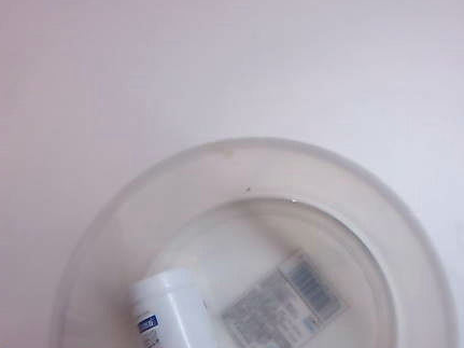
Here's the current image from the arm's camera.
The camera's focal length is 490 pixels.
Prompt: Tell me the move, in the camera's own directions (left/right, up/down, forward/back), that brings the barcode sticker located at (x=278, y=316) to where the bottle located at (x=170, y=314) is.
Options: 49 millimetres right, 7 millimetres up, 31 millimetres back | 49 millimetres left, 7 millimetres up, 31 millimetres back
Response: 49 millimetres left, 7 millimetres up, 31 millimetres back

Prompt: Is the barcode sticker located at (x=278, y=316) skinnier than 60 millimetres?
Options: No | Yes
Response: Yes

